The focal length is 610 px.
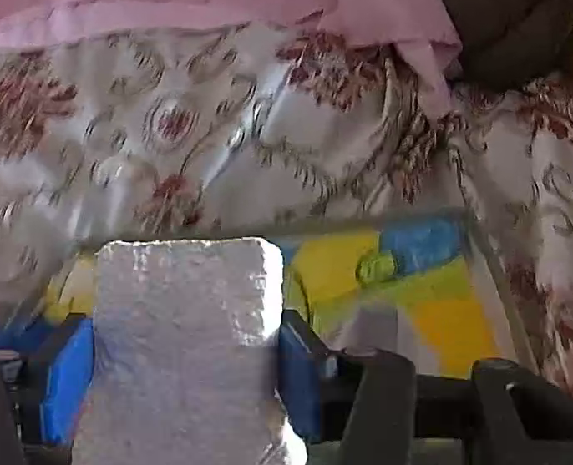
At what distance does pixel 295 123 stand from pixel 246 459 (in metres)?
0.51

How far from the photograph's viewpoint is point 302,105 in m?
0.62

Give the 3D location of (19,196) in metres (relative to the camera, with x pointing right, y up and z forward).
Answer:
(-0.259, 0.033, 0.564)

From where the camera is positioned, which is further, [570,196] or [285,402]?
[570,196]

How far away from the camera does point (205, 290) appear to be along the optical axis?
0.431ft

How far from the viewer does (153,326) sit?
0.420 ft

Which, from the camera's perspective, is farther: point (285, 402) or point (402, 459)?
point (285, 402)

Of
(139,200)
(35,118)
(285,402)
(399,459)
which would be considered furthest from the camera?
(35,118)

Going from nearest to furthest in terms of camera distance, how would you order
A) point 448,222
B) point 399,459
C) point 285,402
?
point 399,459, point 285,402, point 448,222

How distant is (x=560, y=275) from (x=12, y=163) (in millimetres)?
520

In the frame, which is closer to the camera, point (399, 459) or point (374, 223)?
point (399, 459)

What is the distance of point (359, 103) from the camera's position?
2.069 ft

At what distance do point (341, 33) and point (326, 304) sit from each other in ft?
1.31

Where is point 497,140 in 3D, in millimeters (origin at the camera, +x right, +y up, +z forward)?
(215, 88, 595)

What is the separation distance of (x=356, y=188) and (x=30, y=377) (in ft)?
1.67

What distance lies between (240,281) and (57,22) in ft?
2.34

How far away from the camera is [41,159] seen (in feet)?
1.97

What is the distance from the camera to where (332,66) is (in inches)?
26.03

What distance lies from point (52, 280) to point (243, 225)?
0.565 feet

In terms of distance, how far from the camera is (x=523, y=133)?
559 millimetres

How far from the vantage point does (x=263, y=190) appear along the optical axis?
0.57 m

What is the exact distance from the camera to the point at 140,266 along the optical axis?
0.438ft

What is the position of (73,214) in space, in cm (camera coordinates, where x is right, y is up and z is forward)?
(-20.0, 1.6, 56.1)
